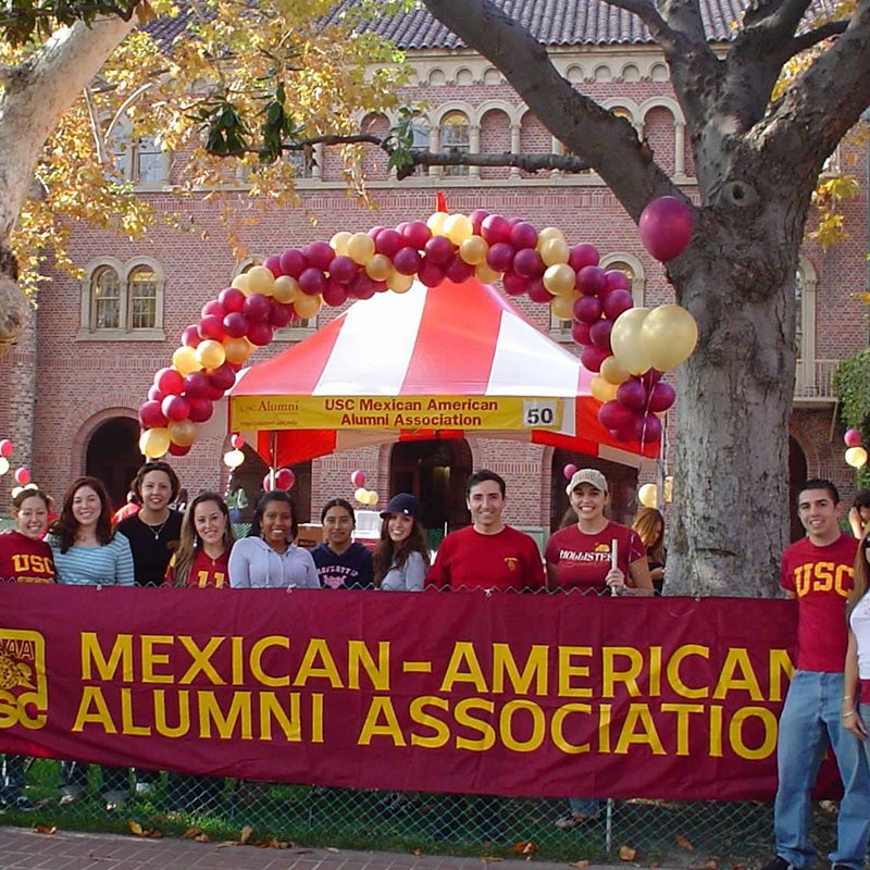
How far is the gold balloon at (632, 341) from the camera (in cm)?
666.8
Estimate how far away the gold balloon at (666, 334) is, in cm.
637.1
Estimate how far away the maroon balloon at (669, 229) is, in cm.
618.4
